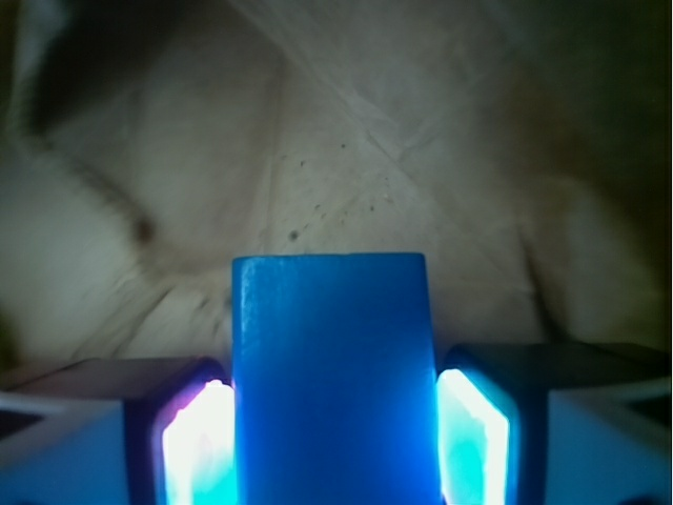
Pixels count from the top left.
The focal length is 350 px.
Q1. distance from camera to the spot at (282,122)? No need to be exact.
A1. I'd estimate 11 cm.

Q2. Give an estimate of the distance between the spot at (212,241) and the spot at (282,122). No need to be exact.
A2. Roughly 4 cm.

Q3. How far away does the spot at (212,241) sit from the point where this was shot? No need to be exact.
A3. It's 10 cm away.

